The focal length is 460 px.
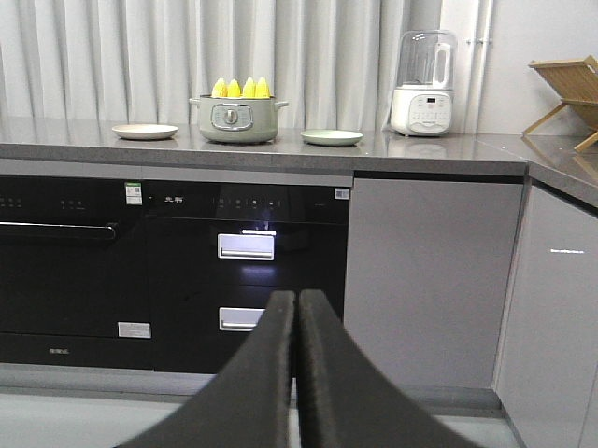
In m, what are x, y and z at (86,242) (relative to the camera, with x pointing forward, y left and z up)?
(1.381, 0.630, -0.094)

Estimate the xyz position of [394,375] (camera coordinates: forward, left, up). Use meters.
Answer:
(1.447, -0.295, -0.514)

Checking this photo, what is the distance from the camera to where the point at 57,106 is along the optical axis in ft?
6.198

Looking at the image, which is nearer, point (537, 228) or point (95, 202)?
point (537, 228)

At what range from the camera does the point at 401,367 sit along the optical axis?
1438mm

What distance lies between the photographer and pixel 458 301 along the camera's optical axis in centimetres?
136.4

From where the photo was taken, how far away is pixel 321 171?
127.1cm

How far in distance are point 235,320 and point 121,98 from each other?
104.5 cm

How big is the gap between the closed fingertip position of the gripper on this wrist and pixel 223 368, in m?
0.043

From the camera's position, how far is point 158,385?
1.555 meters

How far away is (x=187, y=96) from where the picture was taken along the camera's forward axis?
1868 mm

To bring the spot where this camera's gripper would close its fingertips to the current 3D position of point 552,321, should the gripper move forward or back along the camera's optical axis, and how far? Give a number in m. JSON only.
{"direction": "forward", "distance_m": 0.971}

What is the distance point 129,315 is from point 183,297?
205 mm

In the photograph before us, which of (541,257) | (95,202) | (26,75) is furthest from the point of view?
(26,75)

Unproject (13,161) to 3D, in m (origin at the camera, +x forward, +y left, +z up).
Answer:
(1.299, 0.793, 0.138)

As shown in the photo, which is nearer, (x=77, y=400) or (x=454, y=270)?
(x=454, y=270)

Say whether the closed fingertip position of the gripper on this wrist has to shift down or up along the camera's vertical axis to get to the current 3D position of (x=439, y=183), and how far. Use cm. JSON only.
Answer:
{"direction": "up", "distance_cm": 10.3}

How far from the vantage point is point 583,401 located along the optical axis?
95.9cm

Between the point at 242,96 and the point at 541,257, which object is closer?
the point at 541,257

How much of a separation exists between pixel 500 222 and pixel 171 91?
1.295 meters

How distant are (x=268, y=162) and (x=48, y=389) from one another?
3.653 ft

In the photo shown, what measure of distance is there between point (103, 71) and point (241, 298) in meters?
1.098

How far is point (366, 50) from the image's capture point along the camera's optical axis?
1751mm

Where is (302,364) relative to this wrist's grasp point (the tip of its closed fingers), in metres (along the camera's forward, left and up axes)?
(-0.021, 0.000, -0.003)

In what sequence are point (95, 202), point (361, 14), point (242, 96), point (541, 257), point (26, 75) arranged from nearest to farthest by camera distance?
point (541, 257), point (95, 202), point (242, 96), point (361, 14), point (26, 75)

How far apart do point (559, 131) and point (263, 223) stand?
1254 mm

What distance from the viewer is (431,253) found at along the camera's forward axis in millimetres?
1325
